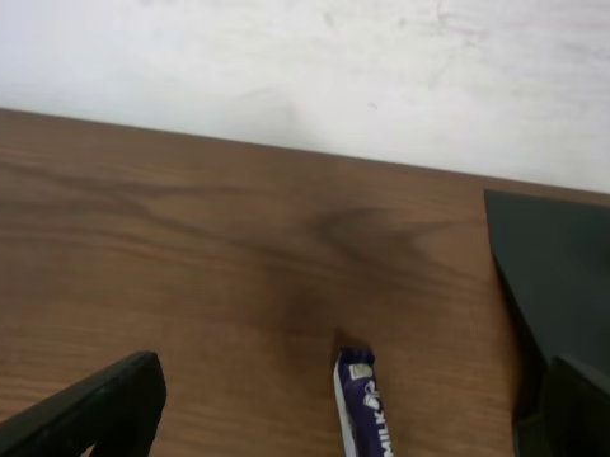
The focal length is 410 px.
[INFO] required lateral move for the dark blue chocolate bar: Right.
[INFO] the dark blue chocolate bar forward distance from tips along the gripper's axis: 13 centimetres.
